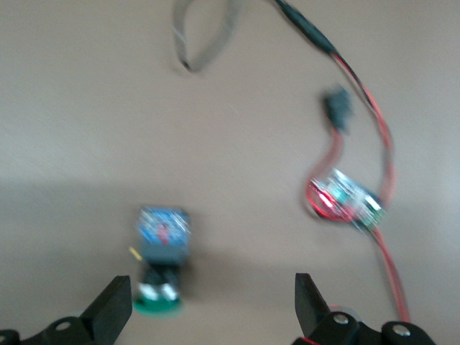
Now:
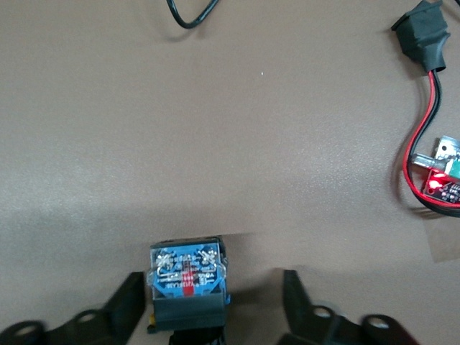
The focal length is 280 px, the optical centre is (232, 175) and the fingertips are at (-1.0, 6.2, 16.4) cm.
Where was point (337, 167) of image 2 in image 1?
[268, 179]
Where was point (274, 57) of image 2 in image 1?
[243, 99]
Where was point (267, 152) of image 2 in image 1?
[226, 160]
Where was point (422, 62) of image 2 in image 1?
[332, 121]
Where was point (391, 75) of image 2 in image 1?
[313, 123]
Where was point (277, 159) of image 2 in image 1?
[232, 167]
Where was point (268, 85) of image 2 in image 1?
[235, 116]
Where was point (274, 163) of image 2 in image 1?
[229, 169]
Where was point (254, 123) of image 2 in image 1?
[221, 140]
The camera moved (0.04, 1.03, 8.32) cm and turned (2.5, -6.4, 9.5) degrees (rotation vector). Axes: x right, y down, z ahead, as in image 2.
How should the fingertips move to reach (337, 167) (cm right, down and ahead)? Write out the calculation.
In image 1: (268, 179)
Lens distortion: small
Corrected for the turn = (268, 179) rotated by (-2.5, 6.4, -9.5) degrees = (302, 183)
Parallax in x = 302 - 337 = -35 px
Pixels from centre = 302 - 232 = 70 px
Depth = (focal length * move right - pixels from centre * move ahead) / parallax = (280 * 0.04 - 70 * 8.32) / (-35) = (11.2 - 582.4) / (-35) = -571.2 / (-35) = 16.3 cm
Right of the camera = (x - centre x) * depth / focal length = (337 - 232) * 16.3 / 280 = 6.1 cm
Down from the camera = (y - centre y) * depth / focal length = (167 - 175) * 16.3 / 280 = -0.5 cm
From the fingertips = (right, down, depth) - fingertips = (6.1, -0.5, 16.3) - (-1.0, 6.2, 16.4) = (7.1, -6.7, -0.1) cm
Between the fingers? no
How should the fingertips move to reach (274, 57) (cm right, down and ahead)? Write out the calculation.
In image 1: (243, 99)
Lens distortion: small
Corrected for the turn = (243, 99) rotated by (-2.5, 6.4, -9.5) degrees = (262, 108)
Parallax in y = 108 - 57 = 51 px
Pixels from centre = 108 - 175 = -67 px
Depth = (focal length * move down - pixels from centre * move ahead) / parallax = (280 * 1.03 - (-67) * 8.32) / 51 = (288.4 - (-557.44)) / 51 = 845.84 / 51 = 16.6 cm
Right of the camera = (x - centre x) * depth / focal length = (274 - 232) * 16.6 / 280 = 2.5 cm
Down from the camera = (y - centre y) * depth / focal length = (57 - 175) * 16.6 / 280 = -7.0 cm
From the fingertips = (right, down, depth) - fingertips = (2.5, -7.0, 16.6) - (-1.0, 6.2, 16.4) = (3.5, -13.2, 0.2) cm
Between the fingers? no
